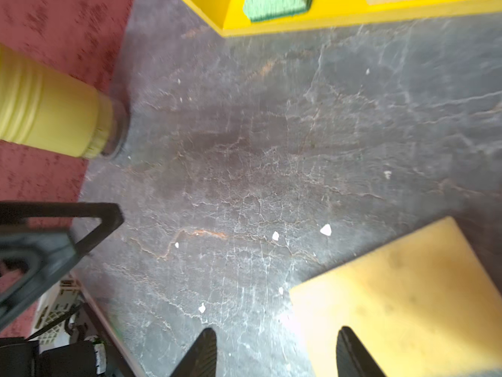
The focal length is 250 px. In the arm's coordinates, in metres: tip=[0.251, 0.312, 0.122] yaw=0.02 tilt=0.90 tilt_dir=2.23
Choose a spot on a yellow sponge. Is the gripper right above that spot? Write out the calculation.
Yellow sponge: at (418, 300)
Going straight down, the gripper lands at: (353, 306)
Offset right in the picture ≈ 0.038 m
Offset up in the picture ≈ 0.006 m
Picture right, in the arm's axes = (cos(yaw), sin(yaw)) = (cos(0.02), sin(0.02)) = (1.000, 0.020)
Picture up, in the arm's axes = (-sin(yaw), cos(yaw)) = (-0.020, 1.000)
Move = offset right * picture right + offset up * picture up = 0.038 * (1.000, 0.020) + 0.006 * (-0.020, 1.000) = (0.038, 0.007) m
Goal = tip + move = (0.251, 0.312) + (0.038, 0.007) = (0.289, 0.319) m
Distance to move = sqrt(0.038^2 + 0.007^2) = 0.039 m
Lined up (within 0.02 m)? 0.039 >= 0.02, so no
